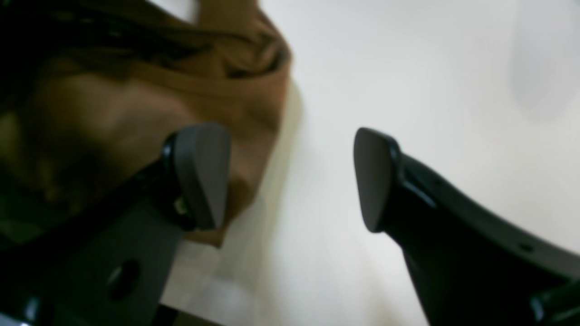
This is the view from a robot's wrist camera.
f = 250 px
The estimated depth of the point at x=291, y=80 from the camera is 19 cm.
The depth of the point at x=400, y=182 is 7 cm.
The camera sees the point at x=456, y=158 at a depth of 20 cm.
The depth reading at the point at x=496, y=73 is 21 cm.
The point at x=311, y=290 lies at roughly 18 cm from the camera.
